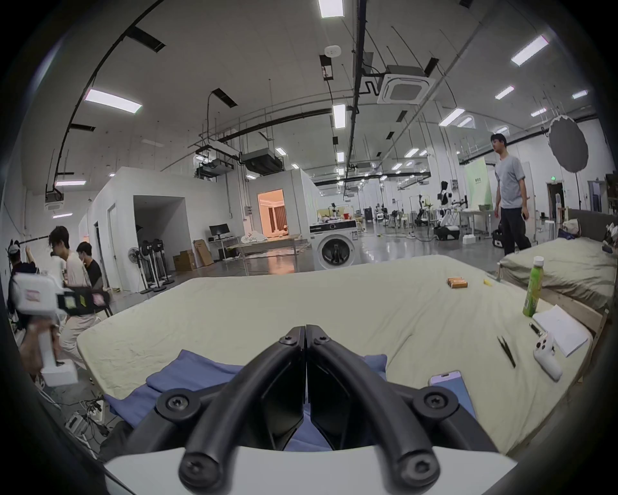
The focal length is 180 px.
Q: Distance between the surface at (321, 281) and the surface at (258, 93) please
A: 6.46 metres.
Q: What is the distance between the camera and the surface at (301, 172)?
A: 7.03 metres.
Q: Depth reading at the surface at (258, 93)?
A: 4.42 metres.
Q: Which one is closer to the lens, the surface at (388, 197) or the surface at (168, 135), in this image?
A: The surface at (168, 135).
Q: So how far away from us is the surface at (234, 220) in this picture?
A: 6.89 metres.
